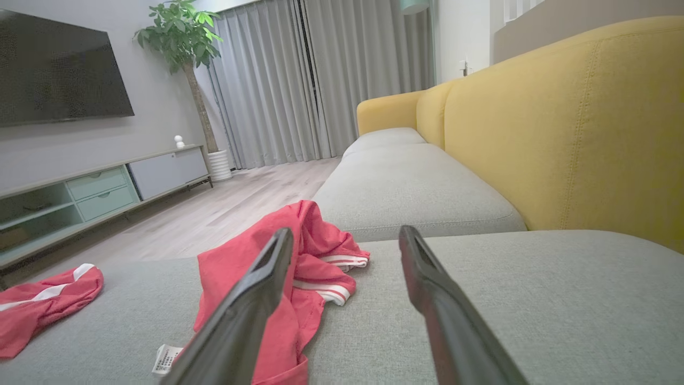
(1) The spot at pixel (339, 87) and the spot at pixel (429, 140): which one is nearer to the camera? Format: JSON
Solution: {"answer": "spot at pixel (429, 140)"}
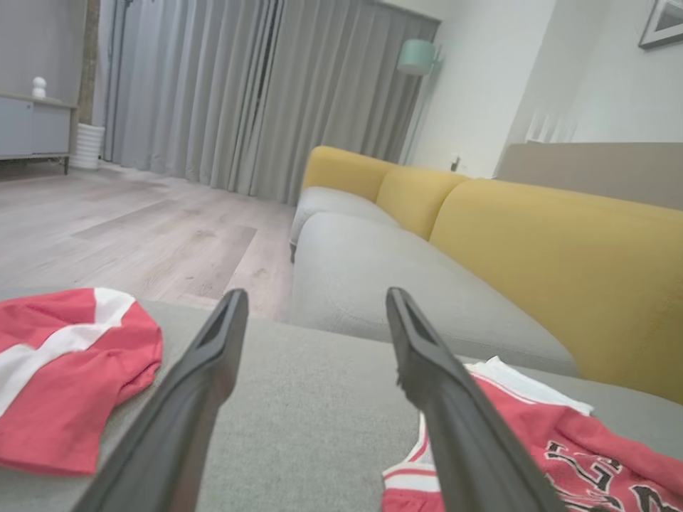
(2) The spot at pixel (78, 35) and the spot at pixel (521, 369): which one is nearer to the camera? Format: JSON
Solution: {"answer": "spot at pixel (521, 369)"}
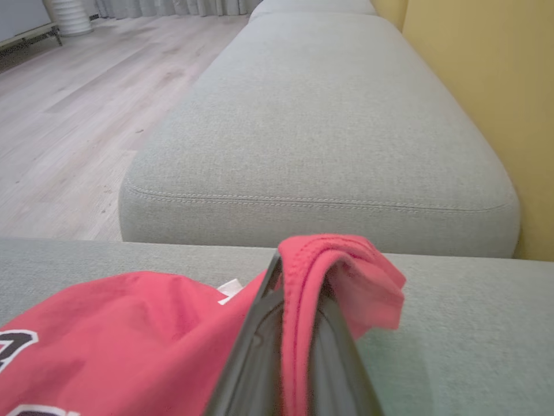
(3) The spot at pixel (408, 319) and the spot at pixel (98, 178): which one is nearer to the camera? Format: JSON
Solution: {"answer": "spot at pixel (408, 319)"}
